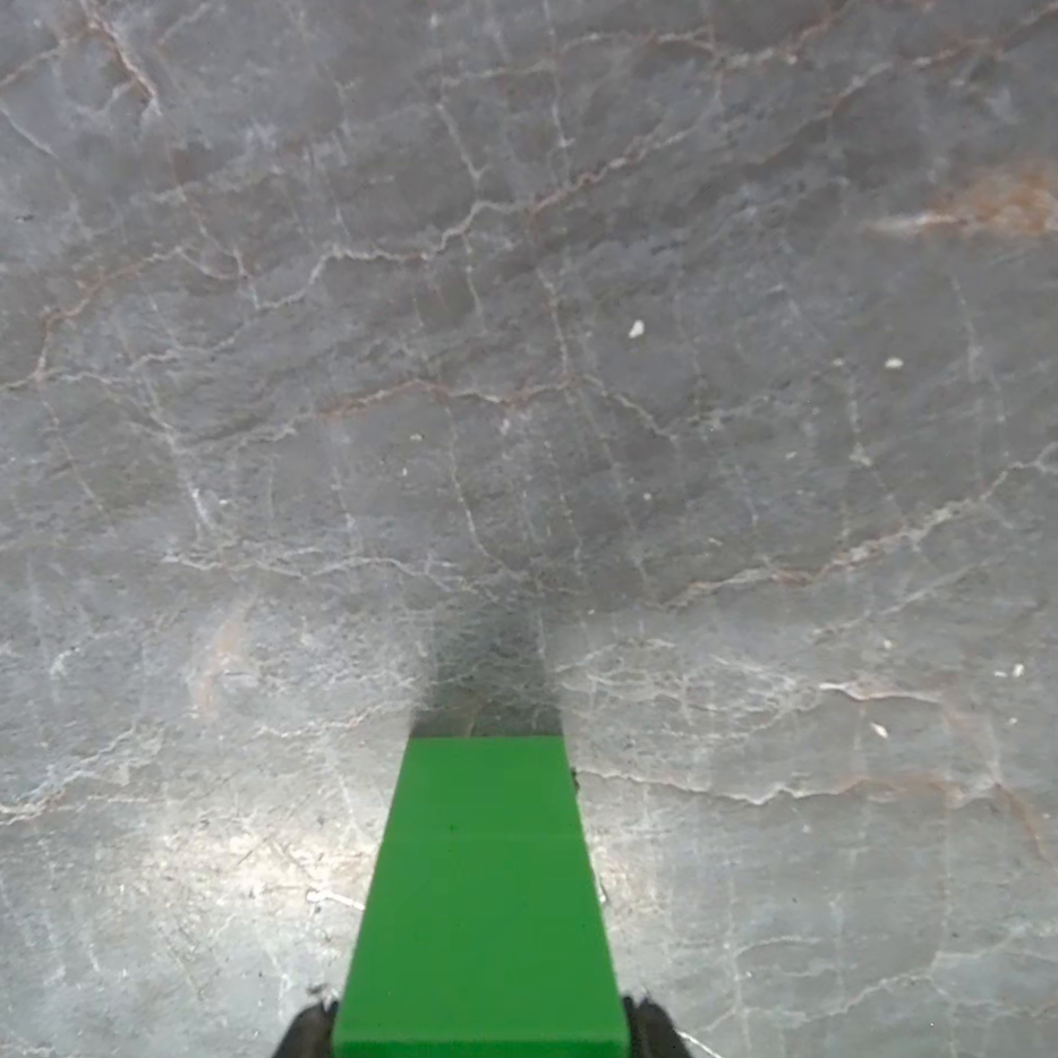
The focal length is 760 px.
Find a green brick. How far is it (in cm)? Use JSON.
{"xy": [485, 1042], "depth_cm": 8.0}
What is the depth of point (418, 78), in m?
0.128
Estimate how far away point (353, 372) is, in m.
0.139
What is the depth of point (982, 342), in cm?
13.6
